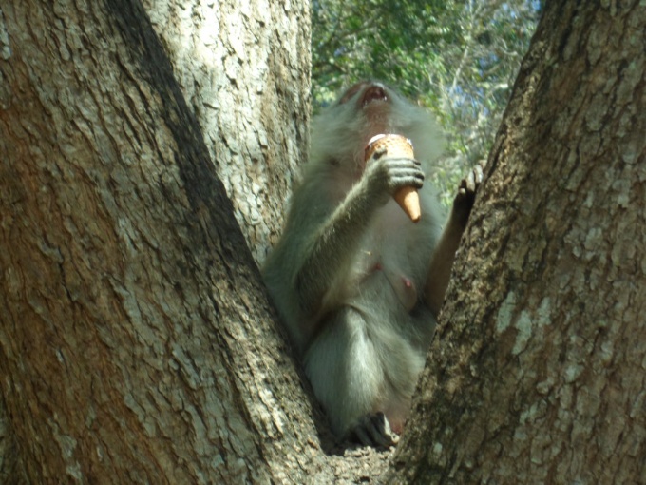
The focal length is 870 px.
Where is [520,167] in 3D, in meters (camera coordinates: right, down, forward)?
(0.55, -0.21, 2.42)

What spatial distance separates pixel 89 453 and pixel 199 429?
1.14 ft

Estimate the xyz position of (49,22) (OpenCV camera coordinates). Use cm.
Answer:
(-90, -72, 288)

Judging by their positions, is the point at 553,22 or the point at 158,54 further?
the point at 158,54

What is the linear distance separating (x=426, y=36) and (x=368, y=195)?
7.39 m

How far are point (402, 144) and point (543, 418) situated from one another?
223 cm

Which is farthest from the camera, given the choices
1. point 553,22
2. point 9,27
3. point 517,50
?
point 517,50

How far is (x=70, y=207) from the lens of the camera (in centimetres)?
276

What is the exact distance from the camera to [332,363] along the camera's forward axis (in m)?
4.12

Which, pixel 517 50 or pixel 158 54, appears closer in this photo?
pixel 158 54

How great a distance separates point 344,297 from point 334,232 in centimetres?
37

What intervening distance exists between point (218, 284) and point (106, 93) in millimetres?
733

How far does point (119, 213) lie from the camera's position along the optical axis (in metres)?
2.79

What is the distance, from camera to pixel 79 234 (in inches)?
109

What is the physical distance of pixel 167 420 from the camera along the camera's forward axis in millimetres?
2713

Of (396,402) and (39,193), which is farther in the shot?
(396,402)

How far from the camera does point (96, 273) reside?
2752 mm

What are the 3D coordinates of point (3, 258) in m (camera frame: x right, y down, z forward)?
(-1.02, 0.05, 2.78)

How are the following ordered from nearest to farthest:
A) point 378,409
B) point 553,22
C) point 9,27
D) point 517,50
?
point 553,22 → point 9,27 → point 378,409 → point 517,50

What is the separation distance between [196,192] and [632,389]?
1.57 metres

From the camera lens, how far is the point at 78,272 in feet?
9.01

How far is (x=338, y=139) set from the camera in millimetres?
5012

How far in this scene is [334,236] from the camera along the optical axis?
425 centimetres
